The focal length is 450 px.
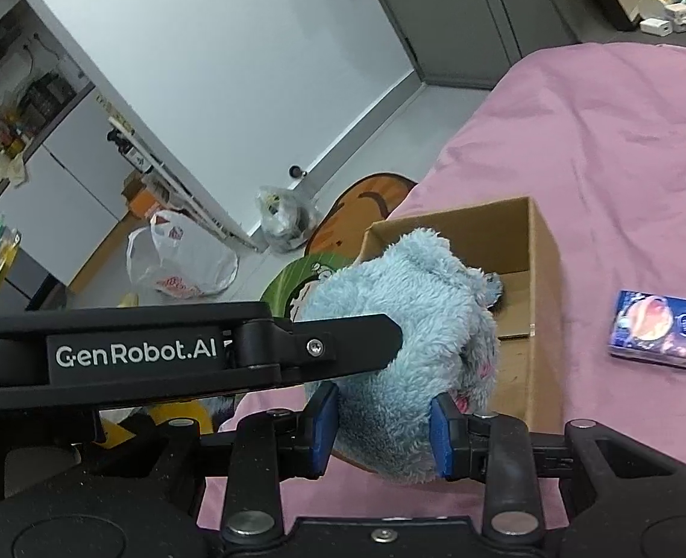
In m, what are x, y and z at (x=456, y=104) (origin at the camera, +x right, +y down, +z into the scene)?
(0.391, -0.621, 1.482)

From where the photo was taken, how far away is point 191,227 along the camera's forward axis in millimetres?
1343

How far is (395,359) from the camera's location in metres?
0.14

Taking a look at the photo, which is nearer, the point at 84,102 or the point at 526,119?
the point at 526,119

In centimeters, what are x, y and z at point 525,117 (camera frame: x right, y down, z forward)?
(22.7, -20.6, 51.1)

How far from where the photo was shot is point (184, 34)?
110.7 cm

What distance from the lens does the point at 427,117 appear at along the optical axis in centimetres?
151.8

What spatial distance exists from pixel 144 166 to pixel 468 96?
1190mm

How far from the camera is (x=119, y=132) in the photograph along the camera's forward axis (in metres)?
1.40

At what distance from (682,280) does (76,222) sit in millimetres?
2549

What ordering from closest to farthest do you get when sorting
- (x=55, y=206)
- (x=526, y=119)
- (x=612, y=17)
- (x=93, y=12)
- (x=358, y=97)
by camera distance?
1. (x=526, y=119)
2. (x=612, y=17)
3. (x=93, y=12)
4. (x=358, y=97)
5. (x=55, y=206)

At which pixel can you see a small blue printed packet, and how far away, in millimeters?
[656, 332], 275 millimeters

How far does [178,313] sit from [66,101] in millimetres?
2671

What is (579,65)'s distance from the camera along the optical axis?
1.680ft

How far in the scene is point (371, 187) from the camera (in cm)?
141.7

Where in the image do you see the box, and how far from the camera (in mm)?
(543, 308), 286 mm

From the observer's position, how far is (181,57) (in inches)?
44.56

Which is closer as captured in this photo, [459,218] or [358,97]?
[459,218]

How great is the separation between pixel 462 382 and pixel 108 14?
4.264 ft
